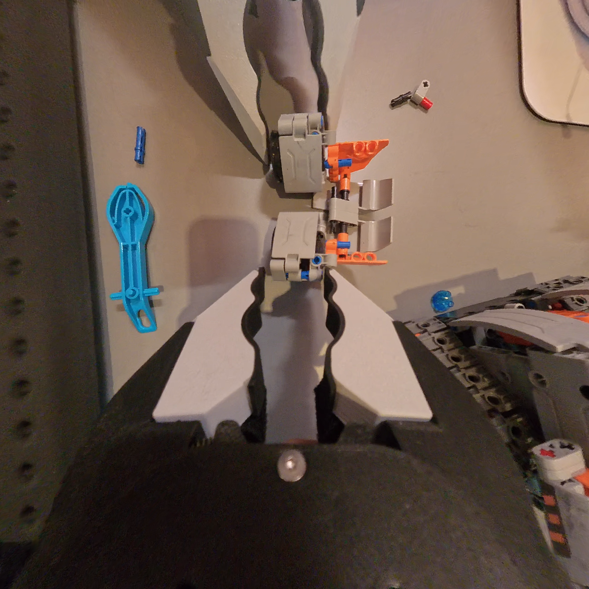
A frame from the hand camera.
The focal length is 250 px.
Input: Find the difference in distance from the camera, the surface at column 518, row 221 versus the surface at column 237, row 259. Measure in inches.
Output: The surface at column 518, row 221 is farther from the camera than the surface at column 237, row 259 by 1.1 in.
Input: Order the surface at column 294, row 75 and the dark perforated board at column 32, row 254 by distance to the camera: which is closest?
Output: Looking at the surface at column 294, row 75 and the dark perforated board at column 32, row 254, what sits nearer the lens is the dark perforated board at column 32, row 254.
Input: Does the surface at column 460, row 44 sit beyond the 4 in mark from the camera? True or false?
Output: true
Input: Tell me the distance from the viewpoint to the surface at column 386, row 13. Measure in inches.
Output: The z-distance from the camera to the surface at column 386, row 13 is 7.9 in.
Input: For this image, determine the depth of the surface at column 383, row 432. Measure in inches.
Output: The scene depth at the surface at column 383, row 432 is 2.5 in.
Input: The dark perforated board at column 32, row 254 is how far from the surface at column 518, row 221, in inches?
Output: Going straight from the surface at column 518, row 221 to the dark perforated board at column 32, row 254 covers 13.6 in.
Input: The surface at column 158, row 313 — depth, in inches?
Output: From the viewpoint of this photo, the surface at column 158, row 313 is 6.6 in away.
